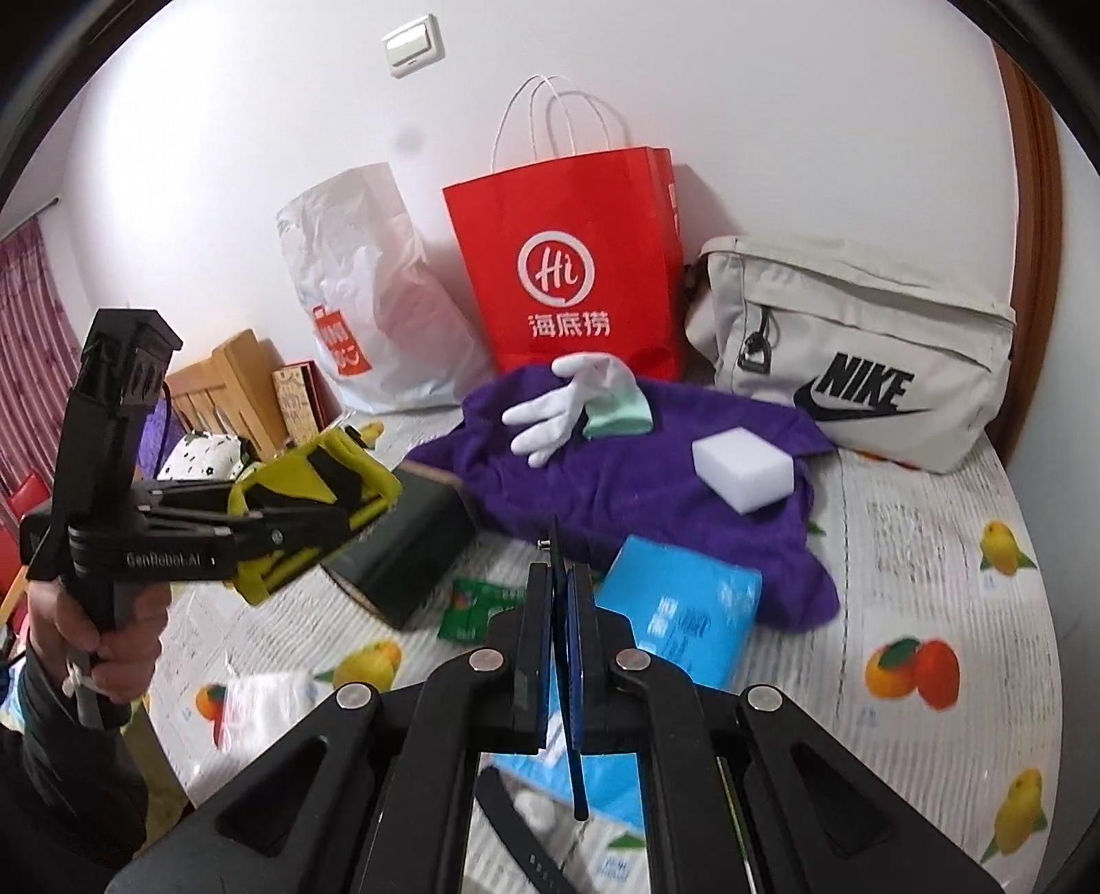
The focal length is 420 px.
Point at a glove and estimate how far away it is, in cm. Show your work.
Location: (605, 389)
Endpoints: (510, 425), (636, 384)
Size in pixels = √((636 - 510)² + (425 - 384)²) = 133 px
Real size ≈ 13.3 cm
Distance = focal length · real size / size in pixels = 420 · 13.3 / 133 = 42.0 cm
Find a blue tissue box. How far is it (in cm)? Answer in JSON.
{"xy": [689, 606], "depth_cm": 20.7}
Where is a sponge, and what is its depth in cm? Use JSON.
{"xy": [750, 473], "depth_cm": 27.7}
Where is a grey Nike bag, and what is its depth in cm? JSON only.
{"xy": [892, 352], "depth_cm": 27.4}
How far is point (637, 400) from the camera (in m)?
0.421
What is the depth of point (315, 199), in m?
0.335
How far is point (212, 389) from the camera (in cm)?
95.1
